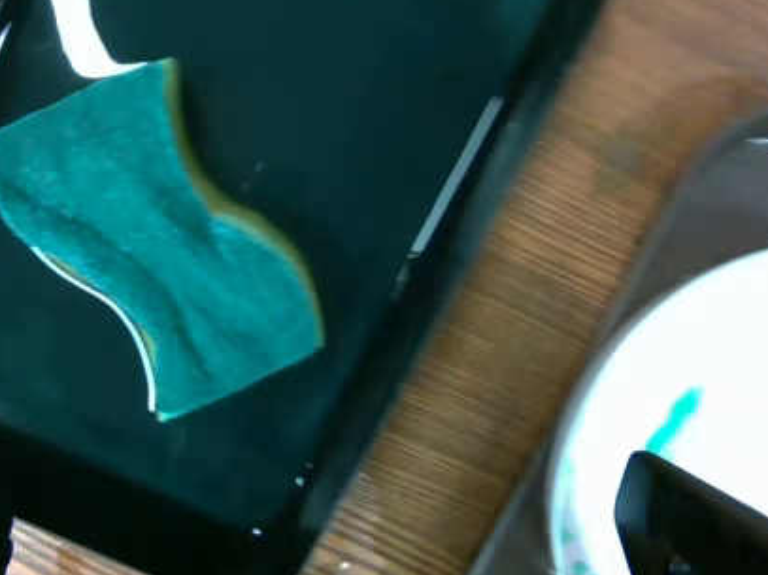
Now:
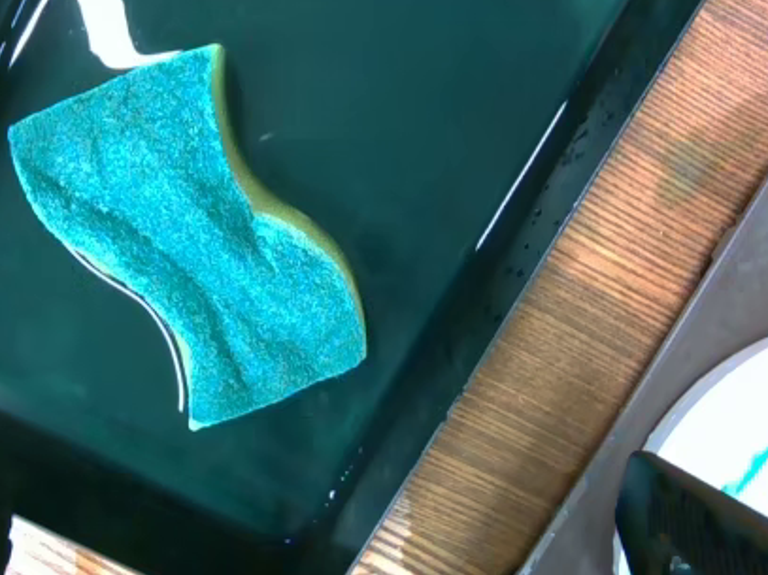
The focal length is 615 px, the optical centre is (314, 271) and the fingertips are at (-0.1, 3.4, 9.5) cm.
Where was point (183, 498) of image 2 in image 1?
[154, 490]
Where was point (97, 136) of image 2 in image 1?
[60, 146]
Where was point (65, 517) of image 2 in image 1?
[41, 510]
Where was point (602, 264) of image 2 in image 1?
[545, 251]
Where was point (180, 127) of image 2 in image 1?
[137, 135]
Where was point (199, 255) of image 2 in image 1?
[160, 254]
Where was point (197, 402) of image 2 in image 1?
[163, 394]
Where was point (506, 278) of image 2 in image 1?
[450, 263]
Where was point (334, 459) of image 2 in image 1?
[299, 444]
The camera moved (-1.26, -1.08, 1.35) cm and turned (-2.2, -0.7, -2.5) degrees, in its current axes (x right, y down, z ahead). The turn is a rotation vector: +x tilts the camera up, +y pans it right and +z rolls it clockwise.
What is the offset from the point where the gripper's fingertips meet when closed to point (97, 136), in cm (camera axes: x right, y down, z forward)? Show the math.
Match in image 1: (60, 146)
Lens distortion: small
Without the rotation = (60, 146) rotated by (2.2, 0.7, 2.5) degrees = (73, 111)
Disparity in y = 111 − 136 = -25 px
Pixels from centre = 111 − 271 = -160 px
Depth = (focal length × move down − pixels from centre × move ahead) / disparity = (615 × (-1.08) − (-160) × 1.35) / (-25) = (-664.2 − (-216)) / (-25) = -448.2 / (-25) = 17.9 cm
Right of the camera = (x − centre x) × depth / focal length = (97 − 314) × 17.9 / 615 = -6.3 cm
Down from the camera = (y − centre y) × depth / focal length = (136 − 271) × 17.9 / 615 = -3.9 cm
From the fingertips = (right, down, depth) − fingertips = (-6.3, -3.9, 17.9) − (-0.1, 3.4, 9.5) = (-6.2, -7.3, 8.4) cm
Is that point where the fingertips would close? no
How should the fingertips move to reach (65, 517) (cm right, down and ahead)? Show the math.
Match in image 1: (41, 510)
Lens distortion: small
Without the rotation = (41, 510) rotated by (2.2, 0.7, 2.5) degrees = (44, 470)
Disparity in y = 470 − 517 = -47 px
Pixels from centre = 470 − 271 = 199 px
Depth = (focal length × move down − pixels from centre × move ahead) / disparity = (615 × (-1.08) − 199 × 1.35) / (-47) = (-664.2 − 268.65) / (-47) = -932.85 / (-47) = 19.8 cm
Right of the camera = (x − centre x) × depth / focal length = (65 − 314) × 19.8 / 615 = -8.0 cm
Down from the camera = (y − centre y) × depth / focal length = (517 − 271) × 19.8 / 615 = 7.9 cm
From the fingertips = (right, down, depth) − fingertips = (-8.0, 7.9, 19.8) − (-0.1, 3.4, 9.5) = (-7.9, 4.5, 10.3) cm
Is that point where the fingertips would close? no
